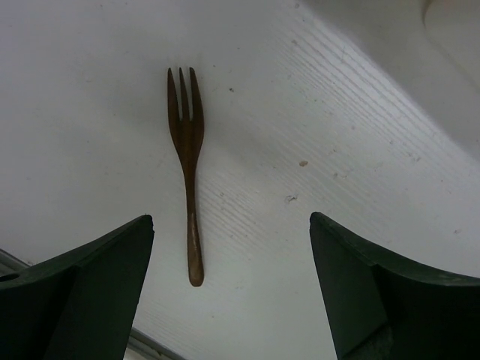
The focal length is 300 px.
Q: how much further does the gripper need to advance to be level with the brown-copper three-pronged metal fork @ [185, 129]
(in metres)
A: The brown-copper three-pronged metal fork @ [185, 129] is 0.073 m ahead.
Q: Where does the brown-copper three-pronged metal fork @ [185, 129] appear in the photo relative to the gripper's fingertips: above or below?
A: The brown-copper three-pronged metal fork @ [185, 129] appears above the gripper's fingertips in the photo.
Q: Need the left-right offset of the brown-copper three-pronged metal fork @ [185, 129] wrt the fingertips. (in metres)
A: Something like 0.032 m to the left.
